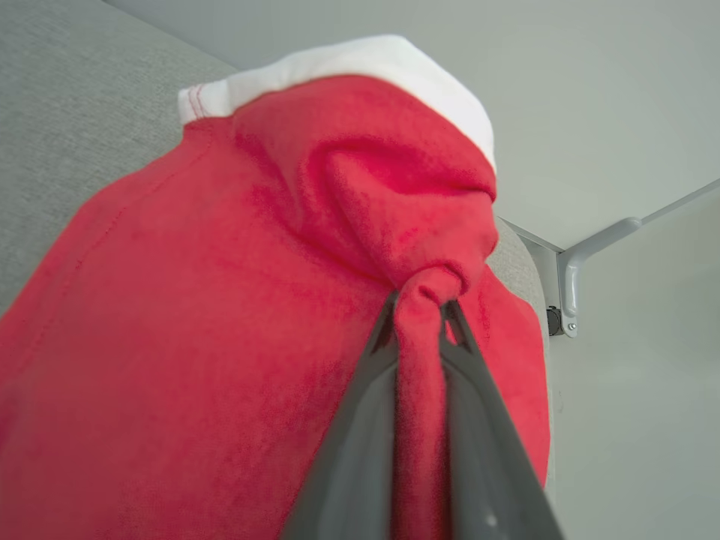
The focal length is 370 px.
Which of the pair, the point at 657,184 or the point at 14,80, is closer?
the point at 14,80

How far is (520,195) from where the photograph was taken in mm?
680

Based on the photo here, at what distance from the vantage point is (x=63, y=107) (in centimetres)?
18.7

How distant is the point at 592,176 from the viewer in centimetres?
60.8

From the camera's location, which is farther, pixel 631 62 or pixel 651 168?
pixel 651 168

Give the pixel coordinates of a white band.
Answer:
[376, 68]

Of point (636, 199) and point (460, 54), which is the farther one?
point (636, 199)

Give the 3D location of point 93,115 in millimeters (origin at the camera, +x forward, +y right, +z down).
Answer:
(191, -129, -75)

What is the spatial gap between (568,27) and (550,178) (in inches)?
10.32

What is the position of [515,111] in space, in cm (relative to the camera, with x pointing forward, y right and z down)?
(53.5, 23.4, -24.0)

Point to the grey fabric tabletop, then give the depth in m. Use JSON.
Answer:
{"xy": [16, 127], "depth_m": 0.173}

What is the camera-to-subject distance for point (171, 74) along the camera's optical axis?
0.225 meters

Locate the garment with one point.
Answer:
(225, 316)

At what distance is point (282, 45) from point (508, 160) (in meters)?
0.390

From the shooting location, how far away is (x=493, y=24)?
441 mm

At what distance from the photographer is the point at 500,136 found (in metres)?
0.577

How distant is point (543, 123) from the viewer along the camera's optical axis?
1.773 feet

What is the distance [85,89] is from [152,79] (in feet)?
0.113

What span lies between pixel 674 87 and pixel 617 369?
59.1cm

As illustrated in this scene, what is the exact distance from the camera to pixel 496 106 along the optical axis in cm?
53.2
